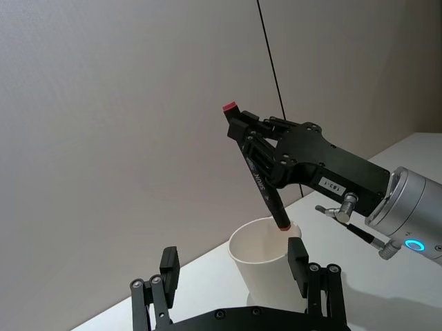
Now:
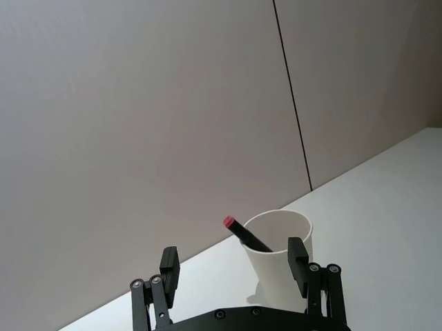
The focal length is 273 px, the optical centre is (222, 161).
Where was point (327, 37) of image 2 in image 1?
[313, 45]
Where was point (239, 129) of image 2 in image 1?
[228, 137]
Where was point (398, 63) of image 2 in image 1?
[385, 69]
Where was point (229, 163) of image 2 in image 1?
[219, 171]
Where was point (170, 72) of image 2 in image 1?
[158, 82]
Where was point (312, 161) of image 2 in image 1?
hidden
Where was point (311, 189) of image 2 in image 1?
[302, 196]
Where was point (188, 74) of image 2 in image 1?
[176, 83]
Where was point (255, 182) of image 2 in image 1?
[245, 190]
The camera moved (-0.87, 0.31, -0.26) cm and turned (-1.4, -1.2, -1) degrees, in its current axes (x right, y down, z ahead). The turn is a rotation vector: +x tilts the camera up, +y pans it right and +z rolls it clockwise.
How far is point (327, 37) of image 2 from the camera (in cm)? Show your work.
Match in image 1: (313, 45)
Lens distortion: small
With the camera's turn undone = (313, 45) rotated by (1.4, 1.2, 1) degrees = (323, 38)
Shift in x = 323 - 327 = -4 px, too small to triangulate
Estimated depth ≈ 55.1 cm
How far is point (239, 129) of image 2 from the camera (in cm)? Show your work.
Match in image 1: (228, 137)
Lens distortion: small
With the camera's turn undone = (228, 137) rotated by (1.4, 1.2, 1) degrees = (234, 130)
Shift in x = 234 - 239 = -5 px, too small to triangulate
Estimated depth ≈ 50.8 cm
